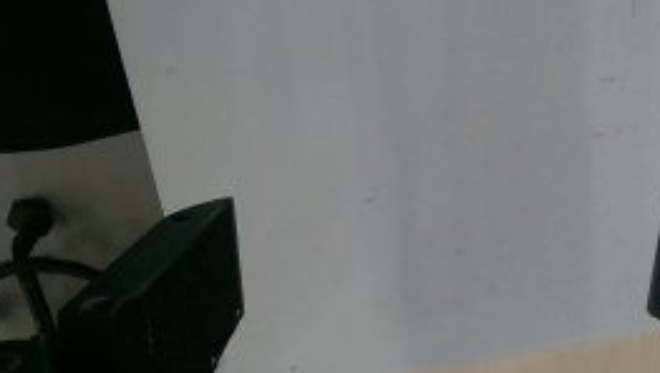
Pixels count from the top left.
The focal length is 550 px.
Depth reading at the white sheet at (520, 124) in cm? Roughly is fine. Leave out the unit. 26
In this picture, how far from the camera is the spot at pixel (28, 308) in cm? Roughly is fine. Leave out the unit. 95
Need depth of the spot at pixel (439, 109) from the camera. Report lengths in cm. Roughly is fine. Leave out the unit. 26
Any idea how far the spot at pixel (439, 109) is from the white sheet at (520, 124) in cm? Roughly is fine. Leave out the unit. 4
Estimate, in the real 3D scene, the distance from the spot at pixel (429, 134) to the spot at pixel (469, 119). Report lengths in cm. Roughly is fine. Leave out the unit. 2
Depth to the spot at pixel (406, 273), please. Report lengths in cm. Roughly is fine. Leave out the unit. 28
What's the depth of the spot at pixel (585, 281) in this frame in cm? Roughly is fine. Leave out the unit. 28
